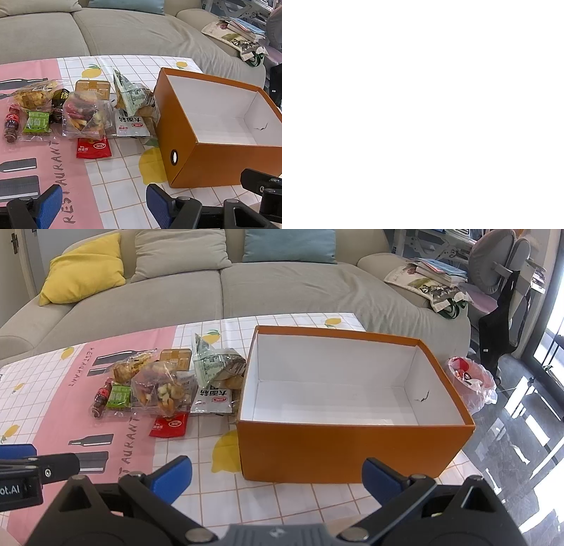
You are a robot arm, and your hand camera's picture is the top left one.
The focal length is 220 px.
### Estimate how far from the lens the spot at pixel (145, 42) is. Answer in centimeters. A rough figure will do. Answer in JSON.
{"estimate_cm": 83}

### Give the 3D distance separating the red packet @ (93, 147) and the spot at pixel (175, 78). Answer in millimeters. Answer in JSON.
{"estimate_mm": 225}

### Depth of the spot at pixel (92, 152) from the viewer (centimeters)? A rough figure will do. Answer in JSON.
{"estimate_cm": 38}

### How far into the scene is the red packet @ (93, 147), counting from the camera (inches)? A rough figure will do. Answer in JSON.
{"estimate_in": 15}

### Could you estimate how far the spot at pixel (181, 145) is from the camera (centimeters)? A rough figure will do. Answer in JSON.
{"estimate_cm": 34}

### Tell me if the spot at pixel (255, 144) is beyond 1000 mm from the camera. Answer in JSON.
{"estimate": false}

